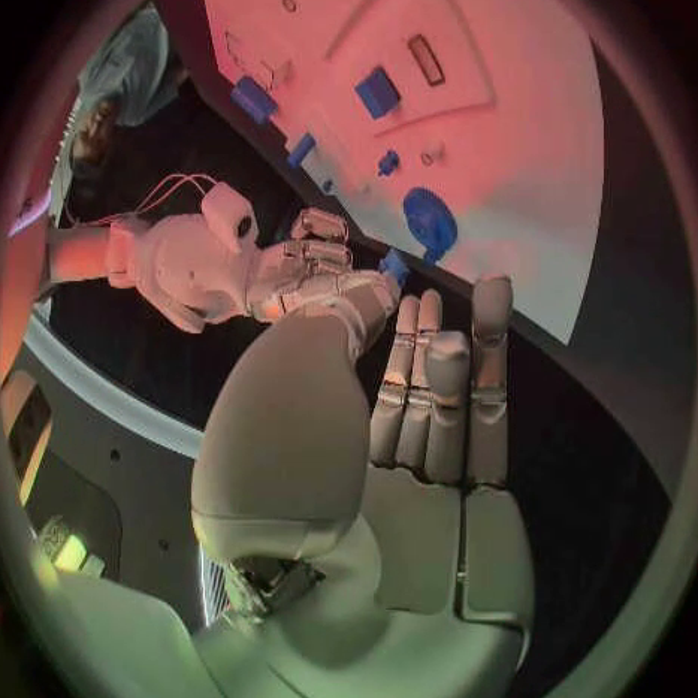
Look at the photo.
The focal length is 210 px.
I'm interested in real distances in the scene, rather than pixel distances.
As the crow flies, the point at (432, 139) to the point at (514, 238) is 8.0 cm.
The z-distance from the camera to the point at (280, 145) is 32.1 cm.
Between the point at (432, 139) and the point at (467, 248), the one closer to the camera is the point at (432, 139).
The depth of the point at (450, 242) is 16.7 cm.
